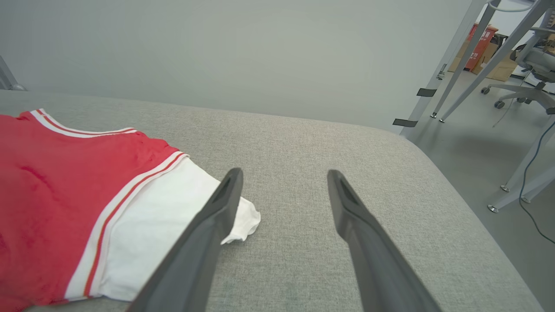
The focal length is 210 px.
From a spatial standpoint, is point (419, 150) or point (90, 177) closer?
point (90, 177)

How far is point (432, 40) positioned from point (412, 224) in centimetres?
44.5

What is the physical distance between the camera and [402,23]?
1.450 ft

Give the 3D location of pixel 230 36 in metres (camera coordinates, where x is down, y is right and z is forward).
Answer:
(-0.275, -0.107, 0.487)

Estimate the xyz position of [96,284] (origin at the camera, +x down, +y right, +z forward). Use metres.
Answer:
(0.090, -0.127, 0.143)

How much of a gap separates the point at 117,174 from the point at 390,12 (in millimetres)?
553

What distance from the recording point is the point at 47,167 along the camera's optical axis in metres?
0.201

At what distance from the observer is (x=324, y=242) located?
200mm

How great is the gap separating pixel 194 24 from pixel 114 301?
524 millimetres

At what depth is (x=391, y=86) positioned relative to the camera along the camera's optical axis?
0.534 m

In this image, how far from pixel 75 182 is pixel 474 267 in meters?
0.396

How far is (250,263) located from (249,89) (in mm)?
476

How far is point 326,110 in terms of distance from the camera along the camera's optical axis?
1.940 ft

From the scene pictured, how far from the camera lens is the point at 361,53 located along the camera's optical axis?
49.0 cm

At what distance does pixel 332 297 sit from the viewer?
165mm

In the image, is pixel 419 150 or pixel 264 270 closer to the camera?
pixel 264 270

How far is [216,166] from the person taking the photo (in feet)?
0.841

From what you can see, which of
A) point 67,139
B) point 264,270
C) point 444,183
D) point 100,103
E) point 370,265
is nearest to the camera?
point 370,265

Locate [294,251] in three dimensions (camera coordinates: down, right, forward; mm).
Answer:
(85, 16, 188)

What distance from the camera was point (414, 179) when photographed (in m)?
0.300

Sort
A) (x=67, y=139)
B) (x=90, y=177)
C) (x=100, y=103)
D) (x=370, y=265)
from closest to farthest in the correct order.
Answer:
1. (x=370, y=265)
2. (x=90, y=177)
3. (x=67, y=139)
4. (x=100, y=103)

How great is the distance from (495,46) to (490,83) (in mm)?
500

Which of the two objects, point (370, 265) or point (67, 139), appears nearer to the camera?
point (370, 265)
